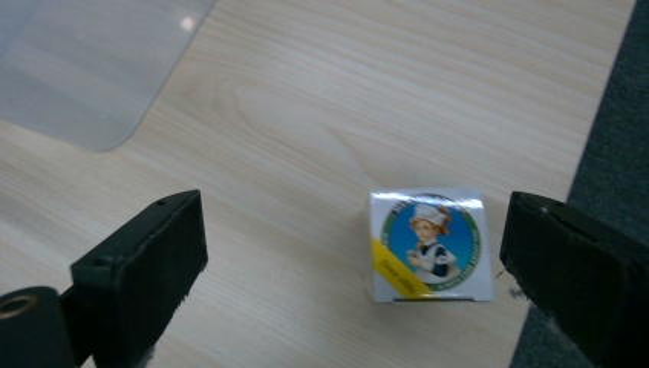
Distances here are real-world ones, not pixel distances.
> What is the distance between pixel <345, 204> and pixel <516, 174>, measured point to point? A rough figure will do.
about 10 centimetres
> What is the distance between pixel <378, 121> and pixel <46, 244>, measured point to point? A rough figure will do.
about 22 centimetres
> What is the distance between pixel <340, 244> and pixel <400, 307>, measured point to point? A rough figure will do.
about 5 centimetres
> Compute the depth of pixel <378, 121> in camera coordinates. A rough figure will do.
about 21 centimetres
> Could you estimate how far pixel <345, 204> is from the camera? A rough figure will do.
about 20 centimetres
